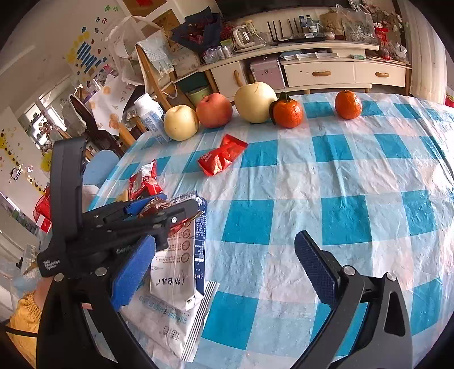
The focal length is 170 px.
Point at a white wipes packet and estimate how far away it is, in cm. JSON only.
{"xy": [174, 328], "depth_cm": 12.8}
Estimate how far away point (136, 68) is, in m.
1.185
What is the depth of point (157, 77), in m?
1.121
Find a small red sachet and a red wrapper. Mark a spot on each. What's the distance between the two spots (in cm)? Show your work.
Small red sachet: pixel (218, 159), depth ≈ 26.5 cm
Red wrapper: pixel (144, 180), depth ≈ 30.2 cm
Difference across the image ≈ 14.4 cm
Depth difference = 30.2 - 26.5 = 3.7 cm
Straight-line distance = sqrt(difference across the image^2 + depth difference^2) = sqrt(14.4^2 + 3.7^2) = 14.9 cm
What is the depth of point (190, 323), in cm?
13.2
